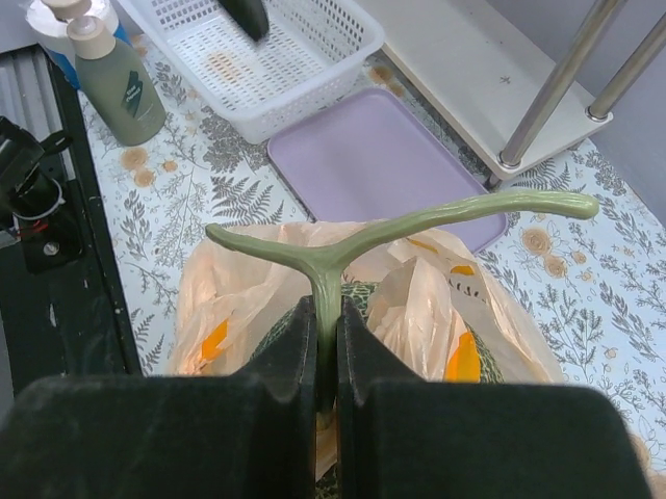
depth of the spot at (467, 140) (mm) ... 544
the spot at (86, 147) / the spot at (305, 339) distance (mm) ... 636
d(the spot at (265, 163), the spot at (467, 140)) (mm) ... 281
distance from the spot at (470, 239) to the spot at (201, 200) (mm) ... 369
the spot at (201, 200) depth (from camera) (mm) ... 562
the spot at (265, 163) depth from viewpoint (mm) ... 589
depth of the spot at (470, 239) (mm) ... 541
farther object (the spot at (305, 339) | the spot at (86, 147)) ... spot at (86, 147)
